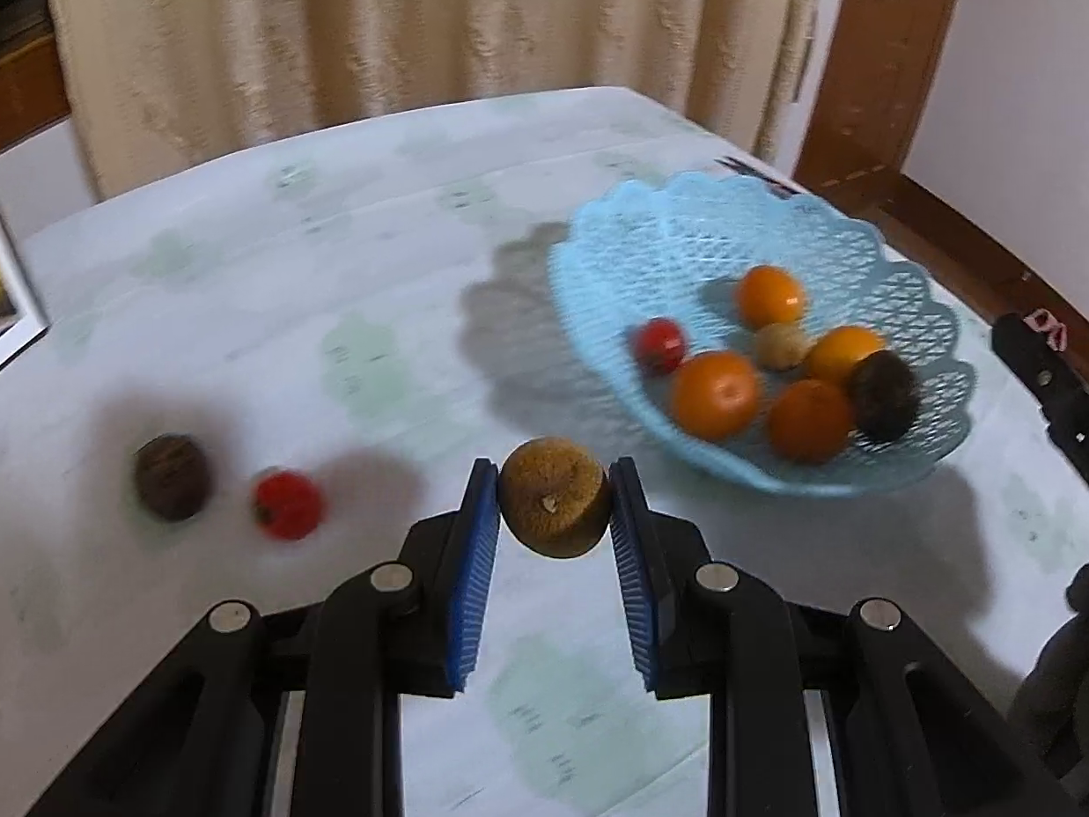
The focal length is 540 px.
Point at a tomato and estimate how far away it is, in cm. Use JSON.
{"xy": [658, 345], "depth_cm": 24.9}
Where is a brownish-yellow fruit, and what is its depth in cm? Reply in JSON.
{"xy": [556, 500], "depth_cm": 11.0}
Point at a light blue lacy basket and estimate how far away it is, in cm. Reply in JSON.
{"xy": [669, 249], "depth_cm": 30.6}
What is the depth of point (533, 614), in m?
0.18
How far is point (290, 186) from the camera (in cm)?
37.1
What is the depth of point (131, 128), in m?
0.46
